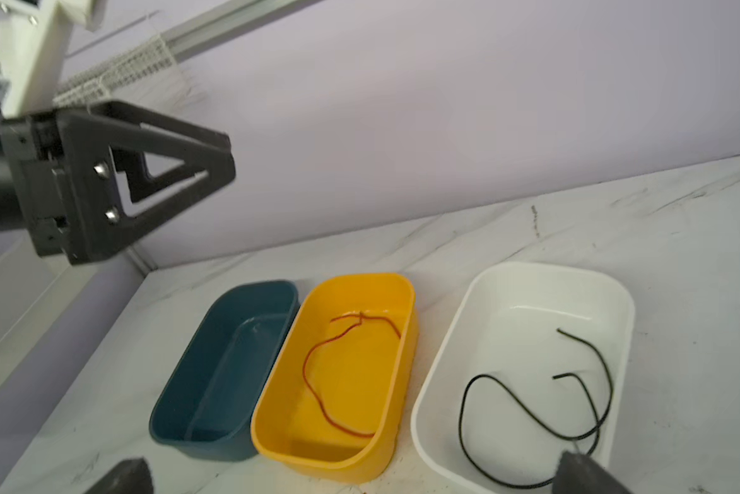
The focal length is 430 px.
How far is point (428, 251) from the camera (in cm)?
67.0
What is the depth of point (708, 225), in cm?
50.9
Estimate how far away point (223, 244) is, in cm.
93.3
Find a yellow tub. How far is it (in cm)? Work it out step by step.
Location: (357, 366)
Endpoints: (314, 475), (357, 274)
Size in pixels = sqrt((357 - 314)^2 + (475 - 274)^2) = 206 px
Actual size ≈ 25.3 cm
Distance from the camera = focal length * actual size / size in pixels = 430 * 25.3 / 206 = 52.8 cm
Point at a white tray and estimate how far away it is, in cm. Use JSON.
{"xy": [525, 301], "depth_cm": 51.2}
